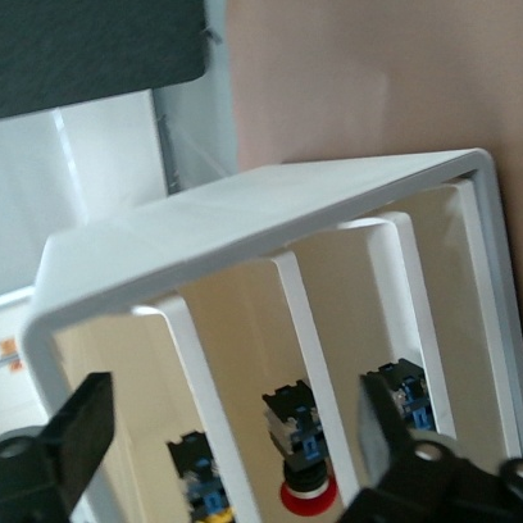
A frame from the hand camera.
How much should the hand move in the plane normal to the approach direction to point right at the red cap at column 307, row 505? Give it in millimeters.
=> 37 millimeters to the right, then 134 millimeters down.
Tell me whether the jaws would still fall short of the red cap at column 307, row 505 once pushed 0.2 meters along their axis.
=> Nope.
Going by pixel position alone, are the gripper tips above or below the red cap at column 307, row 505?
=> Above.
